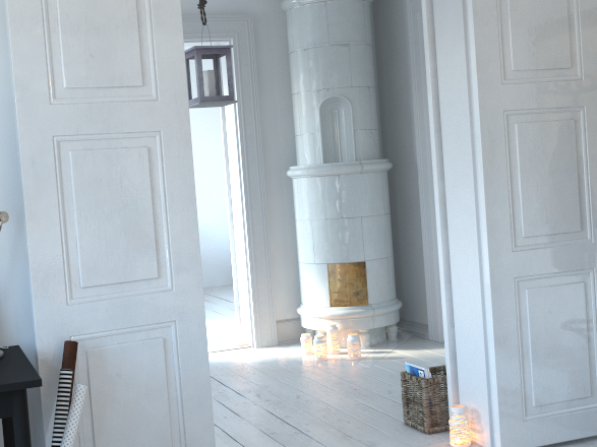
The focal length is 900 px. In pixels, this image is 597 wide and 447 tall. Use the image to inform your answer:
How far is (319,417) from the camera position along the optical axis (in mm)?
4789

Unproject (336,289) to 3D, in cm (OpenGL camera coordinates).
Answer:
(26, -47, -650)

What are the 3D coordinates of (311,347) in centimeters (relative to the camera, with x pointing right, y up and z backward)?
(9, -88, -644)

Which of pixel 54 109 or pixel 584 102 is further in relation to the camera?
pixel 584 102

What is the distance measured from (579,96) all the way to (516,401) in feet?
4.48

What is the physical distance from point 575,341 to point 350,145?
9.17ft

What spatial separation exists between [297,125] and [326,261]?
3.38ft

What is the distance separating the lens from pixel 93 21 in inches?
126

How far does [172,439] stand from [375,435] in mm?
1343

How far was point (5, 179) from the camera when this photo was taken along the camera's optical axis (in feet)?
10.5

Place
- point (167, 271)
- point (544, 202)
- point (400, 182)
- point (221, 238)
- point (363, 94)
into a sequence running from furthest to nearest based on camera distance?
point (221, 238) → point (400, 182) → point (363, 94) → point (544, 202) → point (167, 271)

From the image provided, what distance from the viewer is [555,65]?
4.05 m

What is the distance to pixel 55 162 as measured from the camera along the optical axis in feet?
10.3

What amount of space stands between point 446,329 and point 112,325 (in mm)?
1717

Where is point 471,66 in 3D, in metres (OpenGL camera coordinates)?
(0.74, 0.68, -3.97)

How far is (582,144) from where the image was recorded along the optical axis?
4.12 metres

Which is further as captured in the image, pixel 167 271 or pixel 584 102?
pixel 584 102

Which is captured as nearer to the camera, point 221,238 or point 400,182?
point 400,182

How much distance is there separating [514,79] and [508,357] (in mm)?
1191

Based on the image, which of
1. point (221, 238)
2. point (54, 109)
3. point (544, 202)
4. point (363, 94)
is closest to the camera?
point (54, 109)

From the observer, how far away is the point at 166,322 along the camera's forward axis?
3367 mm

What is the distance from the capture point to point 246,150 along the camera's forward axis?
6740 mm

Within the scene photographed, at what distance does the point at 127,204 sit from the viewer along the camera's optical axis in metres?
3.28
